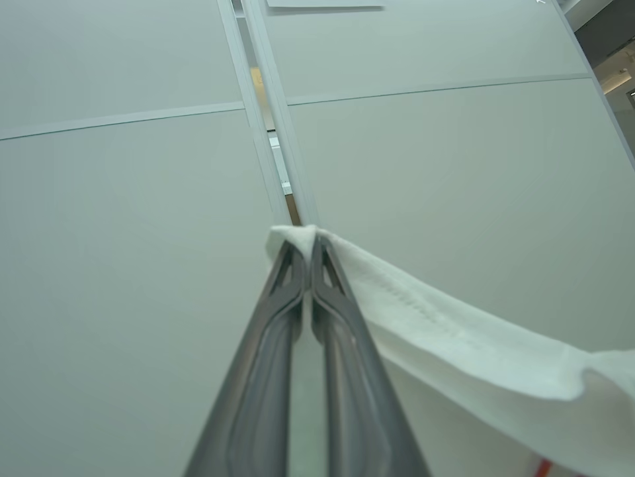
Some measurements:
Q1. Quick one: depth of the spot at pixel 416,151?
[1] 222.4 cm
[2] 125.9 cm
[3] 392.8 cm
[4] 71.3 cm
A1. 4

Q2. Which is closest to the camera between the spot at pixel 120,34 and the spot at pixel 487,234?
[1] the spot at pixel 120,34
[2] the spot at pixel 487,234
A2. 1

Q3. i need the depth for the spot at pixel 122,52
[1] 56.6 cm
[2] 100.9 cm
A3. 1

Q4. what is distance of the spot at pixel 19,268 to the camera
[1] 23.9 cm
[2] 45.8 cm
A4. 2

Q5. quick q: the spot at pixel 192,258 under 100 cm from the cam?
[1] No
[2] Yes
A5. 2

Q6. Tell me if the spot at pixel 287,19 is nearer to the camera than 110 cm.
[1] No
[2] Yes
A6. 2

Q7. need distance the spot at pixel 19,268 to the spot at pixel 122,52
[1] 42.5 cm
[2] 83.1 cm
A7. 1

